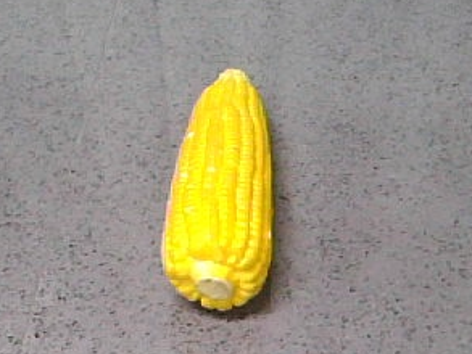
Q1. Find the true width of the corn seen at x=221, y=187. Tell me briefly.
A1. 5.1 centimetres or so.

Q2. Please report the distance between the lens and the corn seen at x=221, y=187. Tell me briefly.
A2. Somewhere near 37.3 centimetres.

